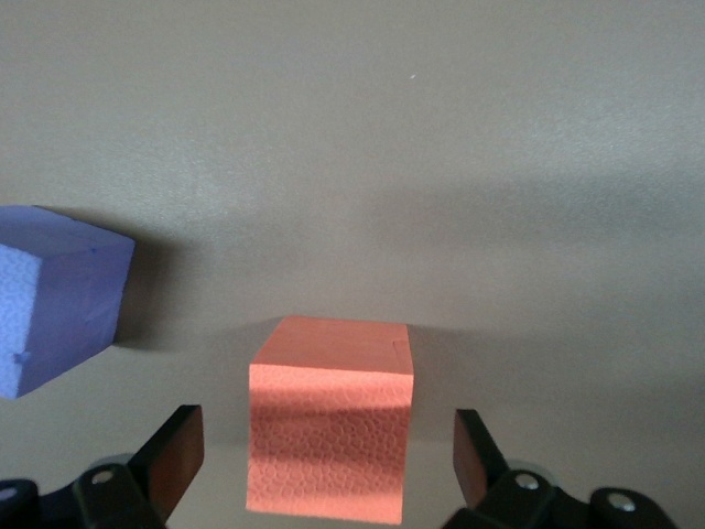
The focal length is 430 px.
Q: Distance from camera to the surface at <89, 495>: does it exceed 19 centimetres?
A: nope
Q: I'm checking: the surface at <570, 425> further than 12 centimetres from the camera?
A: yep
Q: Find the distance between the surface at <642, 386> and the surface at <3, 259>.
A: 27.9 centimetres
Q: Which is farther away in this picture, the surface at <502, 257> or the surface at <3, 259>?
A: the surface at <502, 257>
Q: How far is the surface at <322, 93> from where the picture was taken?
A: 19.4 centimetres
